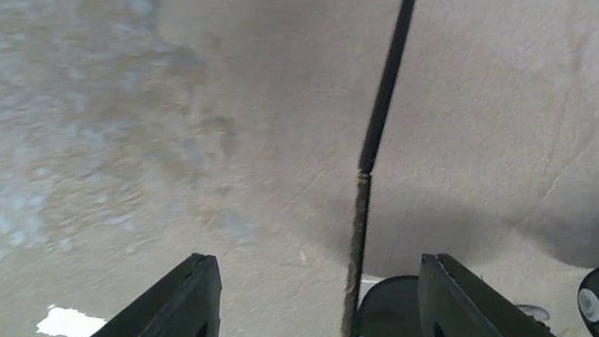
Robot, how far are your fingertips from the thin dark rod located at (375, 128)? 0.065 m
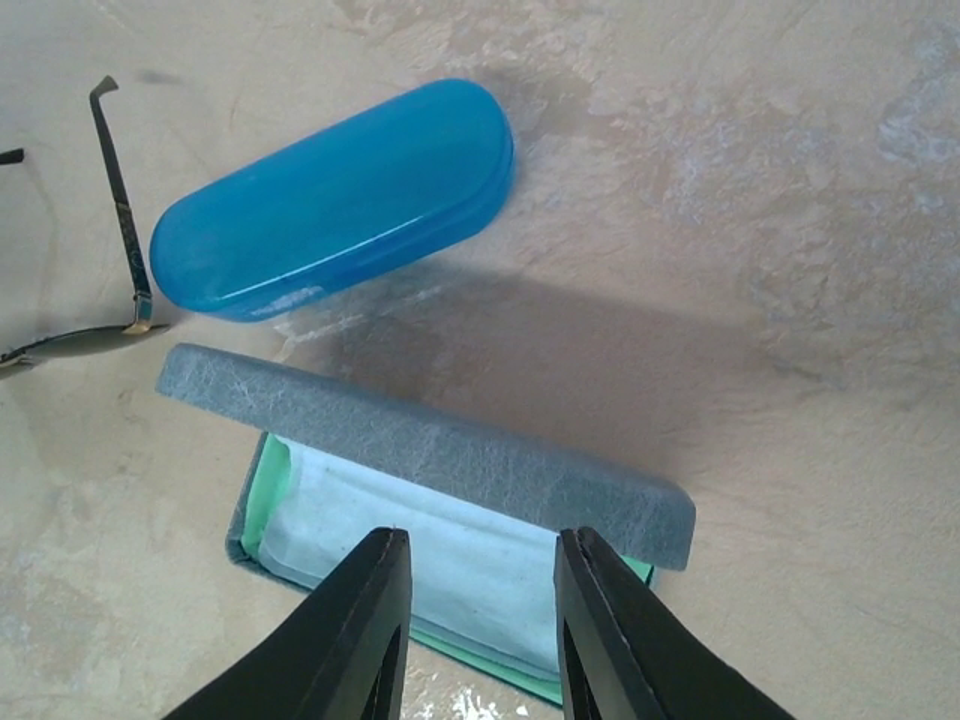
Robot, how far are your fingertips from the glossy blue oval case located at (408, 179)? 0.162 m
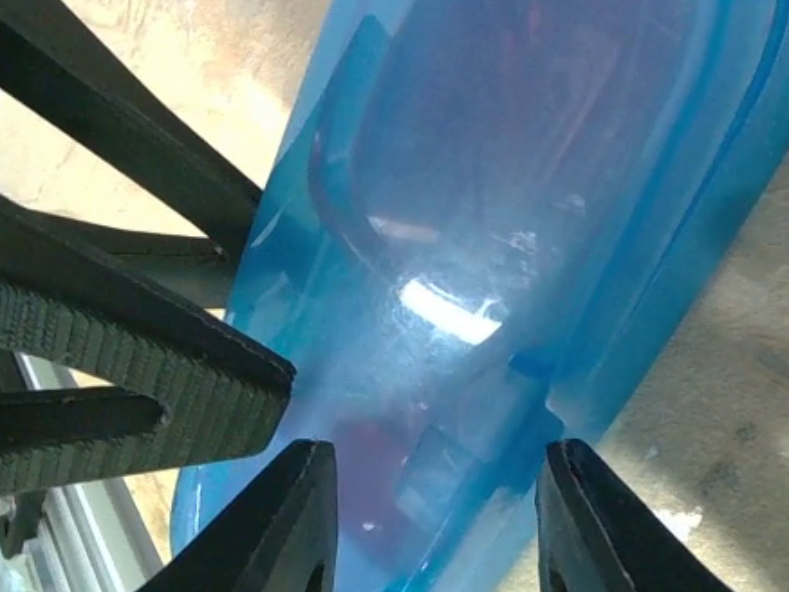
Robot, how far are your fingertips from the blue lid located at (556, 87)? 0.054 m
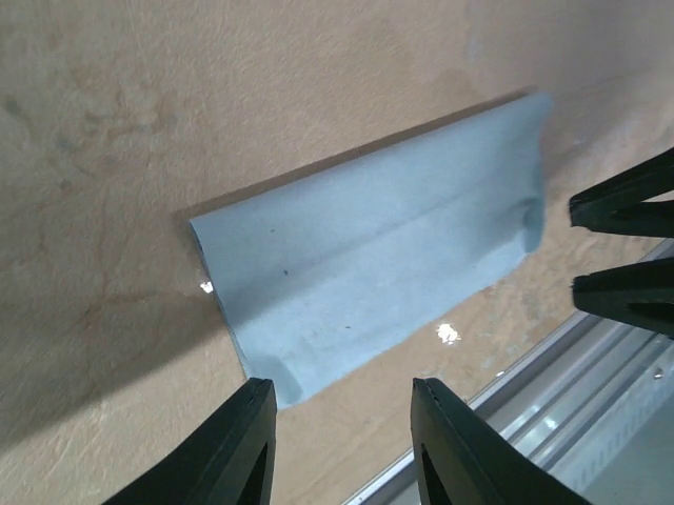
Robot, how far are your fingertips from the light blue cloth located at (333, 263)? 0.044 m
